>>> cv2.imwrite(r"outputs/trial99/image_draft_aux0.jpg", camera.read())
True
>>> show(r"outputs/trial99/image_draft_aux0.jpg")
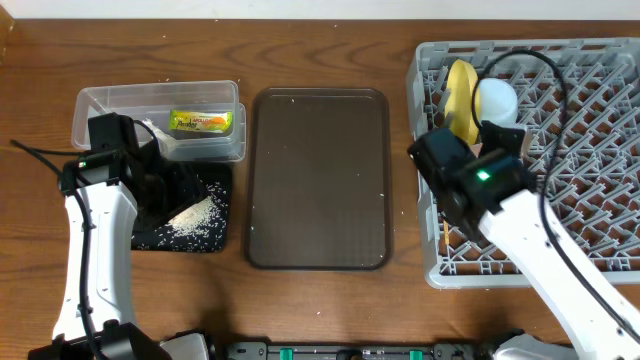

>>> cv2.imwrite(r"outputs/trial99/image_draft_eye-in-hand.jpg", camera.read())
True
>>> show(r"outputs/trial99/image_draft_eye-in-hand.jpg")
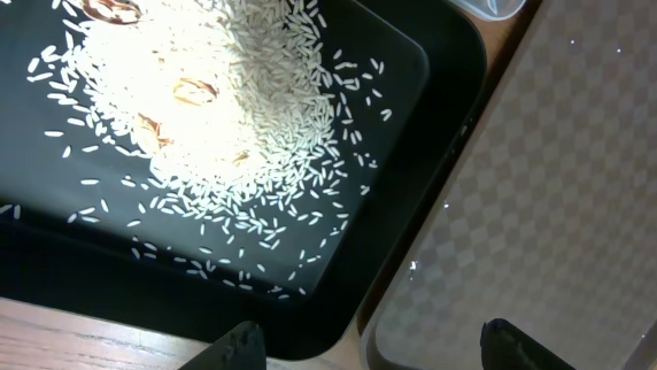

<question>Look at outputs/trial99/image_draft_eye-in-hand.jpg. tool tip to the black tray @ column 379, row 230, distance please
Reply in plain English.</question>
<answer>The distance from the fingertips to the black tray @ column 379, row 230 is 11.4cm.</answer>
